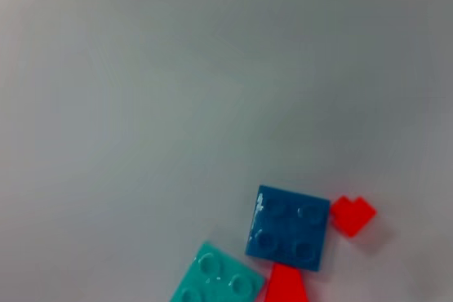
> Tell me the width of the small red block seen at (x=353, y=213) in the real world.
1.7 centimeters
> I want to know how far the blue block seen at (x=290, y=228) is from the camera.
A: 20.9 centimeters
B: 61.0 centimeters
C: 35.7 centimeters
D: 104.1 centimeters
A: 20.9 centimeters
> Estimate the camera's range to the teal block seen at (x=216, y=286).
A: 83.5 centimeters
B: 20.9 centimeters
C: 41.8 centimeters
B: 20.9 centimeters
